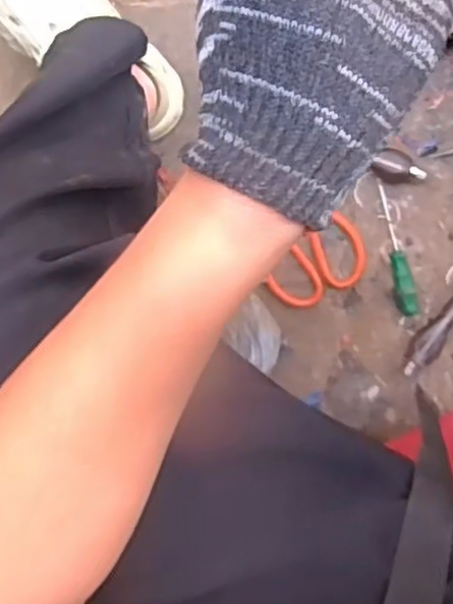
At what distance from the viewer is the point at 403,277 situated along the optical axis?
0.752m

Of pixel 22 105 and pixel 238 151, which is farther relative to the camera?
pixel 22 105

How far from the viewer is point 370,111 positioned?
8.29 inches

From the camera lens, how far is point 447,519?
0.476 metres

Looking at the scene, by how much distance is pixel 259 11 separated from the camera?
20.0 cm

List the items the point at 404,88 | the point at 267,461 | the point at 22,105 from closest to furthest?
the point at 404,88, the point at 267,461, the point at 22,105

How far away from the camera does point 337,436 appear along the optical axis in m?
0.472

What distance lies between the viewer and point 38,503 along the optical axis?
27.3 cm

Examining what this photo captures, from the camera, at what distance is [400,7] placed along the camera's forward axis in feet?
0.669

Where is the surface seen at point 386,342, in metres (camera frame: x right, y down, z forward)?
(0.175, 0.041, 0.783)

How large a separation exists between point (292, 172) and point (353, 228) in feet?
1.822

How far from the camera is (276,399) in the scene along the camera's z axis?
444mm

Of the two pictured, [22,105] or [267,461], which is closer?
[267,461]

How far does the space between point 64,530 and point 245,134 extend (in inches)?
6.28

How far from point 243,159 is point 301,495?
26.8 cm

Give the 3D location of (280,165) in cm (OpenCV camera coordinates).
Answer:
(1.7, -4.3, 21.7)

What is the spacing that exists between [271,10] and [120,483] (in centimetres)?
18.0

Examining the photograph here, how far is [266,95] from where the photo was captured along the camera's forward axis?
210 millimetres

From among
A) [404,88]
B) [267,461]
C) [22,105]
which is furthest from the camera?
[22,105]

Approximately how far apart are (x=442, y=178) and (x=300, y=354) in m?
0.245

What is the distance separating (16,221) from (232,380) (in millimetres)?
155

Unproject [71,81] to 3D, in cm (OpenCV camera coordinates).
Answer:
(-11.6, -16.4, 51.2)
